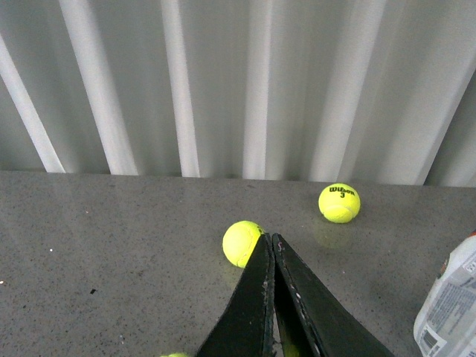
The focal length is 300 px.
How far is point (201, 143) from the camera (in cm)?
59.0
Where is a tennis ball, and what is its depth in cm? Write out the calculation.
Location: (339, 201)
Opposite edges: (318, 203), (360, 203)
Apparent span = 360 - 318 = 42 px
Physical span ≈ 6.9 cm
Distance = focal length · physical span / apparent span = 300 · 6.9 / 42 = 49.3 cm
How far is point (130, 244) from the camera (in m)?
0.474
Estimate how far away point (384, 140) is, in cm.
58.7
